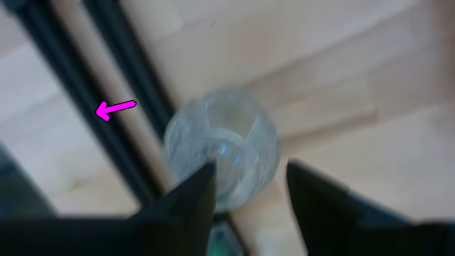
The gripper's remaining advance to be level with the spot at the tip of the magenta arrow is 10.0 centimetres.
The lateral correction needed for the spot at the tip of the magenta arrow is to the left.
